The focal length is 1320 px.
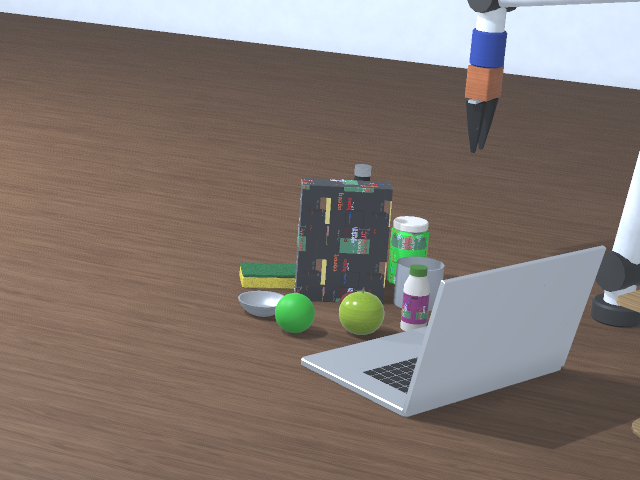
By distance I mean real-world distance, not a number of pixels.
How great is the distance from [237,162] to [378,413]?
155.6cm

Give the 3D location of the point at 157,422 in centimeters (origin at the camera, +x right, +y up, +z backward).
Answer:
(-22.5, -25.2, -182.4)

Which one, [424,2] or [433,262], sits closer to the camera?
[433,262]

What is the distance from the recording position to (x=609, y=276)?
232.9 cm

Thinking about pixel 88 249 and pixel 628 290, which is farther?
pixel 88 249

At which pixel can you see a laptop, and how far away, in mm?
(473, 336), 1904 mm

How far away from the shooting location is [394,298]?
7.801ft

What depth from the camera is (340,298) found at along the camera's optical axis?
92.99 inches

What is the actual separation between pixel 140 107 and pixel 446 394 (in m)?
2.254

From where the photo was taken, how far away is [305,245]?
2330mm

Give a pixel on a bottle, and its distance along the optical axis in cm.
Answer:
[415,299], 222.3 cm

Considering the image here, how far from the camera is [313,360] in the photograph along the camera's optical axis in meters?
2.054

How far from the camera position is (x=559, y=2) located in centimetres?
236.7

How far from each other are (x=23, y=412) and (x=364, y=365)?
53.0 cm

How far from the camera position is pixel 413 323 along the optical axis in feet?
7.334

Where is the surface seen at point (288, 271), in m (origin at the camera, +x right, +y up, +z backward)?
(-0.058, -0.058, -2.430)

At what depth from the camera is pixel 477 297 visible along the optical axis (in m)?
1.861

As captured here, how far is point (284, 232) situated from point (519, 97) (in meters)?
2.044

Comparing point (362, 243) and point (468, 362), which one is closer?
point (468, 362)
